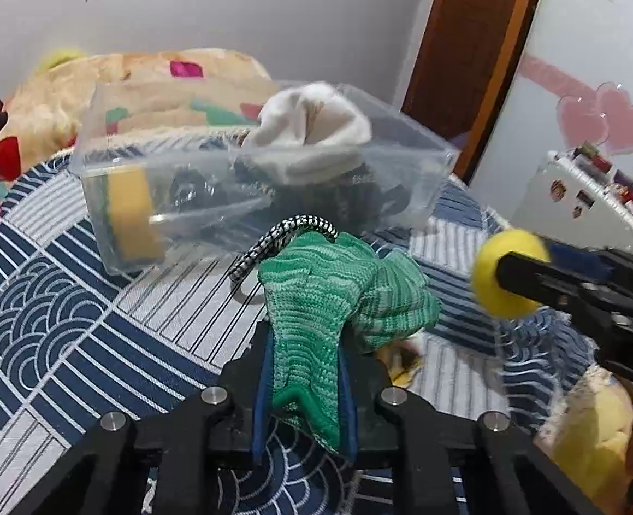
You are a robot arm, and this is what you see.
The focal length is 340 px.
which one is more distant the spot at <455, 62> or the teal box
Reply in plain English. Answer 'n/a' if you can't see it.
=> n/a
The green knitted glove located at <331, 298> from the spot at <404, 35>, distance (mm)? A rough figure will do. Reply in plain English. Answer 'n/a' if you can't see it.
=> The distance separating the green knitted glove located at <331, 298> and the spot at <404, 35> is roughly 2406 millimetres.
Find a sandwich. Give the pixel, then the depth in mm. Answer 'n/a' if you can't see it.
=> n/a
